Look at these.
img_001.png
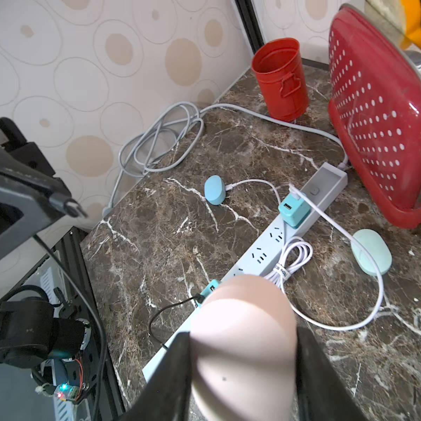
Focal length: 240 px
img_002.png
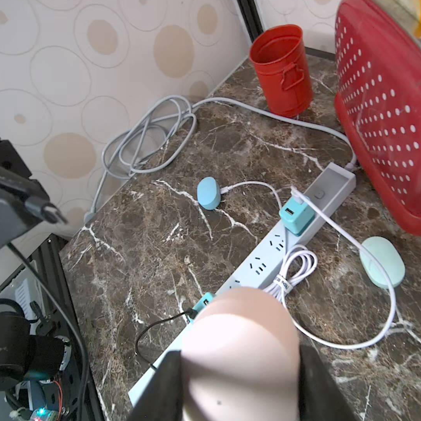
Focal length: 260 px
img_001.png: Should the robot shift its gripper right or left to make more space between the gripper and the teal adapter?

left

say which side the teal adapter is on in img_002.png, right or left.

right

